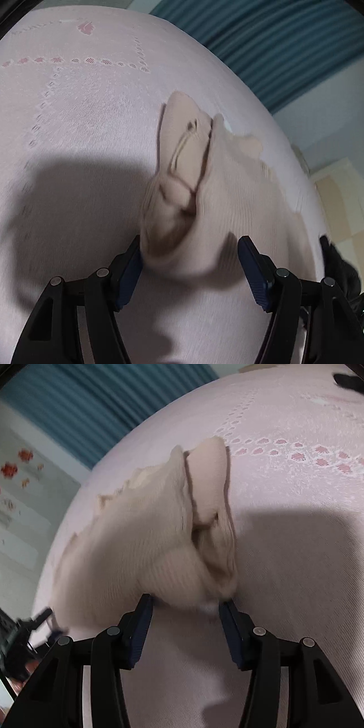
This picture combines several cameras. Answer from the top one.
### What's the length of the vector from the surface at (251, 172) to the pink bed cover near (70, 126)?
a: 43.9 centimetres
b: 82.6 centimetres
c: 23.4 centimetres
c

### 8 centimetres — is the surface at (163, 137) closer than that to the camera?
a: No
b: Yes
a

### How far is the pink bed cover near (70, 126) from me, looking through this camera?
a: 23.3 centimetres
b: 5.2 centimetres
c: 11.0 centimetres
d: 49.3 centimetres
c

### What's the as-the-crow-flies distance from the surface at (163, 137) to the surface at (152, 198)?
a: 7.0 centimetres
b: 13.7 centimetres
a

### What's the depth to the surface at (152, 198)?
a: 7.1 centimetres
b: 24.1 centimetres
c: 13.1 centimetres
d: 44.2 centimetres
c

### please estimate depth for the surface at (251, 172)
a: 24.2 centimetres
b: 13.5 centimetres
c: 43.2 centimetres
a

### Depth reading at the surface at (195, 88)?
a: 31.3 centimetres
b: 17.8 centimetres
a

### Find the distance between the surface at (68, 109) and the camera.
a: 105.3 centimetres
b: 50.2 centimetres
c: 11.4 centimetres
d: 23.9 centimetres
c

